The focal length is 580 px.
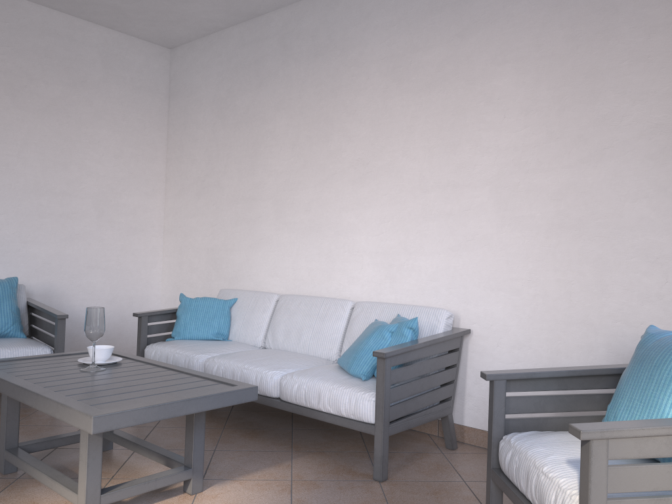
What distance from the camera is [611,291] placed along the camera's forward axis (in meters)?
2.80

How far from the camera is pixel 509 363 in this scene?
10.2 feet

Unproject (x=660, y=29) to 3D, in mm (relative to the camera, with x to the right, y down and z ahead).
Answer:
(1505, -1030, 2699)

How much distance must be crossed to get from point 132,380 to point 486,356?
1.85m

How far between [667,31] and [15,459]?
3.49 metres

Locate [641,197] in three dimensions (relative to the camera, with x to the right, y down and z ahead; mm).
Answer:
(1432, -257, 2728)

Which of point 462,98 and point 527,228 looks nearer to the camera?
point 527,228

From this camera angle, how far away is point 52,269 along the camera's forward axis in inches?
181

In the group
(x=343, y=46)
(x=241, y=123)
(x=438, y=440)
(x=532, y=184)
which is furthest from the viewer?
(x=241, y=123)

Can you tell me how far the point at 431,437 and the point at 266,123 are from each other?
257 centimetres

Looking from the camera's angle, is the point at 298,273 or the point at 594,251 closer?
the point at 594,251

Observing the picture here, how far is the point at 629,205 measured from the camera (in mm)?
2763

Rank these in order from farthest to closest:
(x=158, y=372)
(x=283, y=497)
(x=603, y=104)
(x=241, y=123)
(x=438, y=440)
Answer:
(x=241, y=123) → (x=438, y=440) → (x=603, y=104) → (x=158, y=372) → (x=283, y=497)

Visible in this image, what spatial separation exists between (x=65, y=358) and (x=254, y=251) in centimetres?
183

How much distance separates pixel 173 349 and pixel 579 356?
2.45 meters

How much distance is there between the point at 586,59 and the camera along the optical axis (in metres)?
2.91

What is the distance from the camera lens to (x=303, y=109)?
166 inches

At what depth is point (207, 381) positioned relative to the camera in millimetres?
2493

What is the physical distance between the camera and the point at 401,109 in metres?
3.64

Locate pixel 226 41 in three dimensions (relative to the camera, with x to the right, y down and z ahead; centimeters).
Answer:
(-91, -175, 483)

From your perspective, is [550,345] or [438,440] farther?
[438,440]

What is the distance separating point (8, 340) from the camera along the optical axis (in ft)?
12.3

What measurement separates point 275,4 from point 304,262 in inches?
76.7
